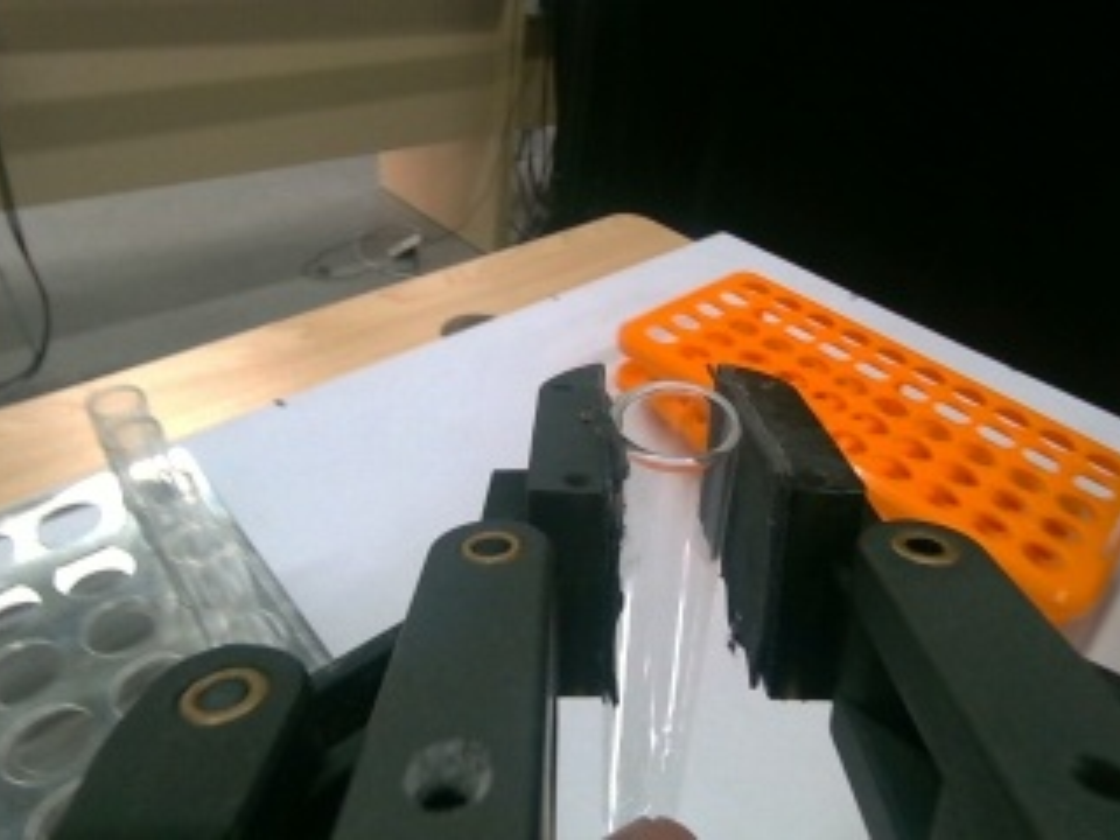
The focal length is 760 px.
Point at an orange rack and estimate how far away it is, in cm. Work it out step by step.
Pixel: (974, 463)
Opposite edges: (644, 316), (1116, 552)
Span in the image = √((1116 - 644)² + (552 - 316)²) = 528 px
Actual span ≈ 24.2 cm
Distance = focal length × actual span / span in the image = 760 × 24.2 / 528 = 34.8 cm
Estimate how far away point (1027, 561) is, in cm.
30.0
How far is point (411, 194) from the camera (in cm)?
216.9
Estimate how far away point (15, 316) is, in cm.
143.1
